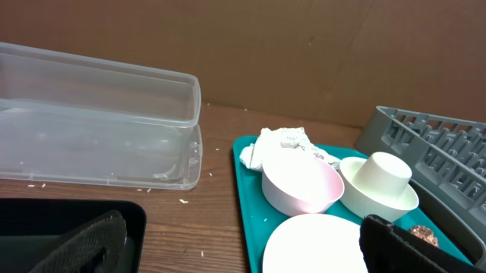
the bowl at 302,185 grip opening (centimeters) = 11.7
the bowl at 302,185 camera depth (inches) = 14.8
